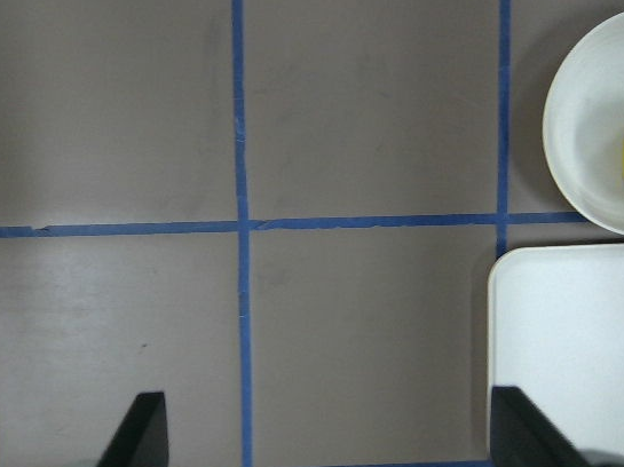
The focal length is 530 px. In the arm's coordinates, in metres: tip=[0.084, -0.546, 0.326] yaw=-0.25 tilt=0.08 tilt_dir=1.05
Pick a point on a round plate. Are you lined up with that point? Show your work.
Round plate: at (599, 89)
Where the gripper would land: (291, 261)
Offset right in the image ≈ 0.280 m
Offset up in the image ≈ 0.149 m
Image right, in the arm's axes = (cos(yaw), sin(yaw)) = (cos(-0.25), sin(-0.25)) = (0.969, -0.247)
Image up, in the arm's axes = (-sin(yaw), cos(yaw)) = (0.247, 0.969)
Move = offset right × image right + offset up × image up = 0.280 × (0.969, -0.247) + 0.149 × (0.247, 0.969) = (0.308, 0.075) m
Target = tip + move = (0.084, -0.546) + (0.308, 0.075) = (0.392, -0.471) m
Distance to move = √(0.308² + 0.075²) = 0.317 m
Lined up (within 0.02 m)? 0.317 ≥ 0.02, so no
